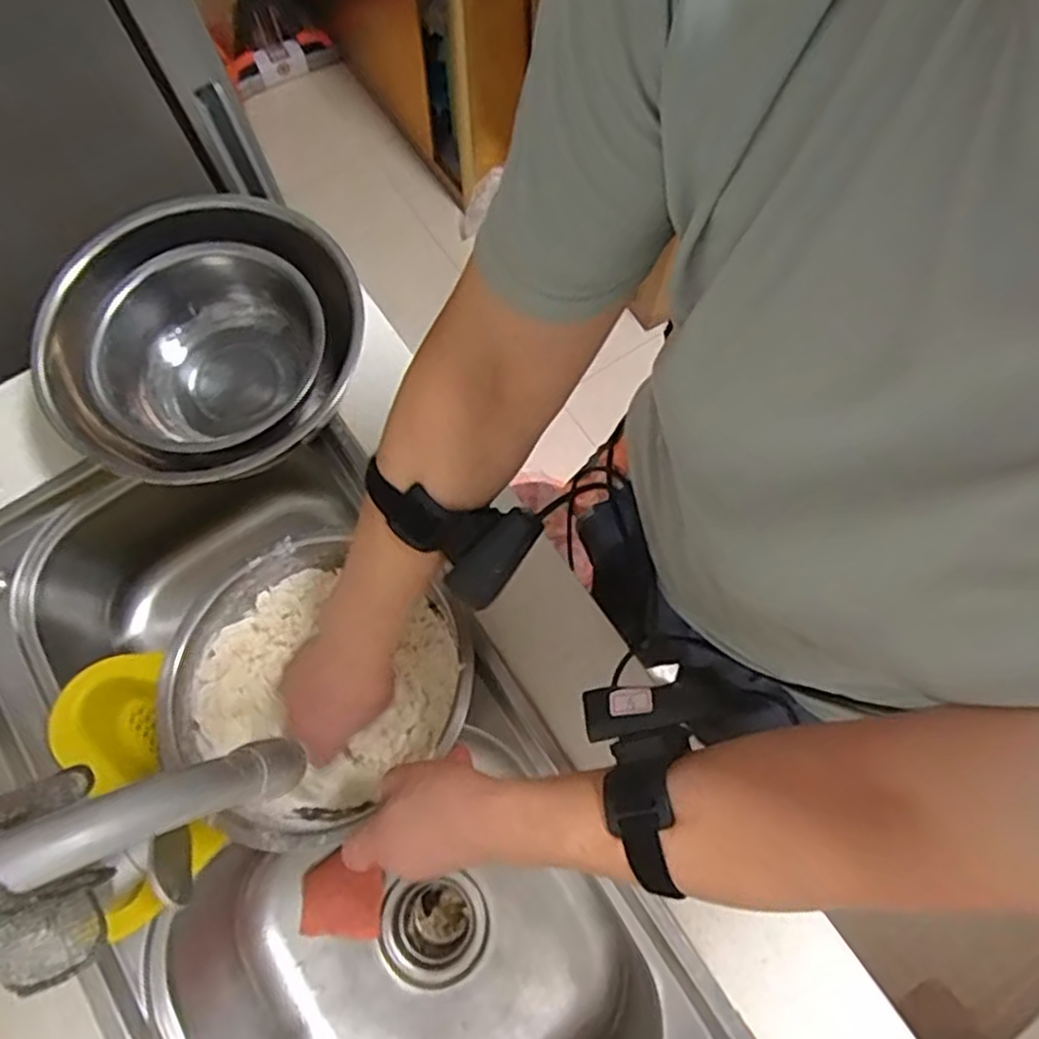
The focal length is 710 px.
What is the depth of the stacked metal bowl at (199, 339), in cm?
64.6
